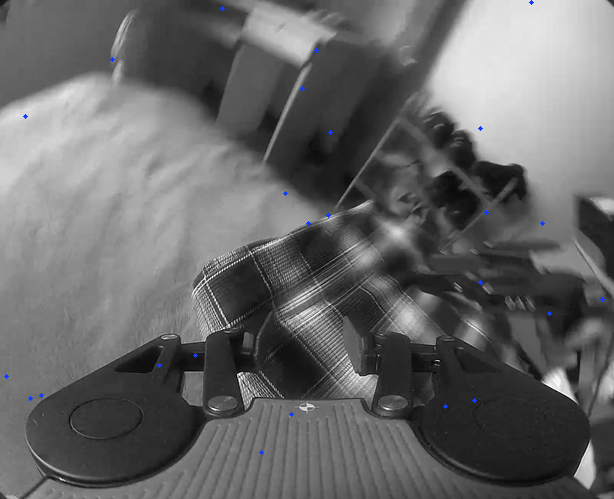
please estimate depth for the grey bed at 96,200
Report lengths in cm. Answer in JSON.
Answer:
{"estimate_cm": 26.3}
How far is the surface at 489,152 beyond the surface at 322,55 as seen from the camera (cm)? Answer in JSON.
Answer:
{"estimate_cm": 22.1}
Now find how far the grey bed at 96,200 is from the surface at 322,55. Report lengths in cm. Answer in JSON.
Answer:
{"estimate_cm": 73.9}
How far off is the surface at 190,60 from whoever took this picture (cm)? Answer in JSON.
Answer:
{"estimate_cm": 111.6}
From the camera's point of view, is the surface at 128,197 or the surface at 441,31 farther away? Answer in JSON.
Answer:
{"estimate": "surface at 441,31"}
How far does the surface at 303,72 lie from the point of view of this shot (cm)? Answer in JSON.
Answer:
{"estimate_cm": 73.4}
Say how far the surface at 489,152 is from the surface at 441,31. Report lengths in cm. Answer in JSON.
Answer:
{"estimate_cm": 52.9}
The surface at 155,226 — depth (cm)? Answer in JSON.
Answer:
{"estimate_cm": 28.5}
